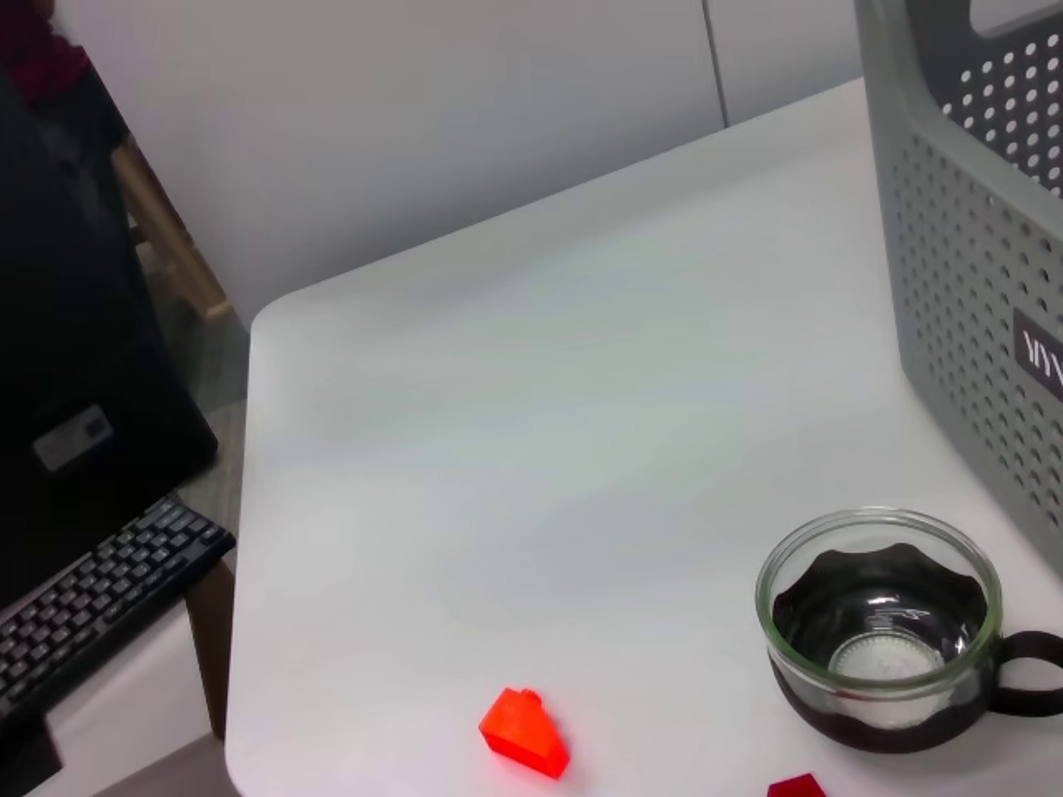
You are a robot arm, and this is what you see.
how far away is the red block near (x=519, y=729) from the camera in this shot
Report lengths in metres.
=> 0.358 m
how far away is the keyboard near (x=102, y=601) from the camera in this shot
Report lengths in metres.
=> 0.791 m
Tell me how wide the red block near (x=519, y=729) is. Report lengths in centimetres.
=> 2.0 cm
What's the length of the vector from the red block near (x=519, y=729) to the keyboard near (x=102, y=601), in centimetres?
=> 54.8 cm
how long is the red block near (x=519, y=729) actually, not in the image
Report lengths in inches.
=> 1.2 in
